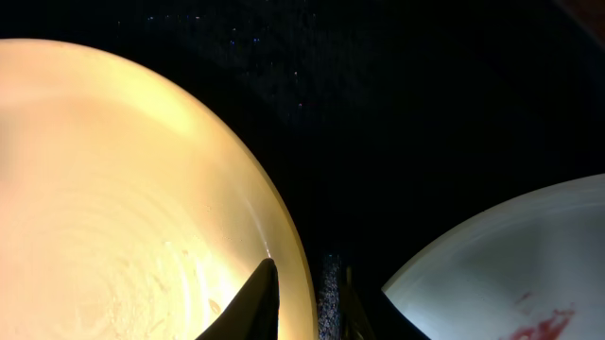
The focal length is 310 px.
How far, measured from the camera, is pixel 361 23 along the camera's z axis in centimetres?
9.9

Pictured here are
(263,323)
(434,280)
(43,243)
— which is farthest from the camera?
(43,243)

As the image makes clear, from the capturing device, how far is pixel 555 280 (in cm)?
8.6

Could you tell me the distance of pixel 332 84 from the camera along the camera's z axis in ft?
0.331

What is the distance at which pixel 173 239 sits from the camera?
0.362 ft

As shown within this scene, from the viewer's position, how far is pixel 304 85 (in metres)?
0.102

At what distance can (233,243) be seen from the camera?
0.350ft

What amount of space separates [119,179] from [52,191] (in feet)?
0.090

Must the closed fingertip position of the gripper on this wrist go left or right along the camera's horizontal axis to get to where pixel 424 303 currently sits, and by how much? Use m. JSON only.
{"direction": "right", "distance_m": 0.038}

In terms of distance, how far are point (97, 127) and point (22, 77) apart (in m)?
0.030

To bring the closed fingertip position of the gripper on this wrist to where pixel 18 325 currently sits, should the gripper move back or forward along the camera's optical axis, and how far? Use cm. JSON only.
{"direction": "forward", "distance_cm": 2.5}

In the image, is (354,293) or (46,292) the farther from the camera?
(46,292)

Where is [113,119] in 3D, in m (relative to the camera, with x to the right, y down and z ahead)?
(-0.066, -0.017, 0.108)

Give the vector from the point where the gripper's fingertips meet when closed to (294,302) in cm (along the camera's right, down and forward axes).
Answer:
(-0.2, 1.0, 0.8)

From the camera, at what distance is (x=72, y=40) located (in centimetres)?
11.1

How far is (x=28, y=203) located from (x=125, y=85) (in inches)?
2.40

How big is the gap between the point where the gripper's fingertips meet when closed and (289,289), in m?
0.011

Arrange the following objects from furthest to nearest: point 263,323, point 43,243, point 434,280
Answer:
1. point 43,243
2. point 434,280
3. point 263,323

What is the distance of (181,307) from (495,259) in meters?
0.106

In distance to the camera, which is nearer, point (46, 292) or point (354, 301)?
point (354, 301)

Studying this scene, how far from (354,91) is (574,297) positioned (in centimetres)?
8.7

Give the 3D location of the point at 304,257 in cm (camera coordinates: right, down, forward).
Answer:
(0.2, 2.9, 10.1)

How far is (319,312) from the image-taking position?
10.6 centimetres

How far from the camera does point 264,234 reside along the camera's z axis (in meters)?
0.104

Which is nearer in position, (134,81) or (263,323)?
(263,323)

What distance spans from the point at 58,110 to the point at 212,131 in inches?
2.31

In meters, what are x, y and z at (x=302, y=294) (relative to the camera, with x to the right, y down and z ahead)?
(0.001, 0.042, 0.102)
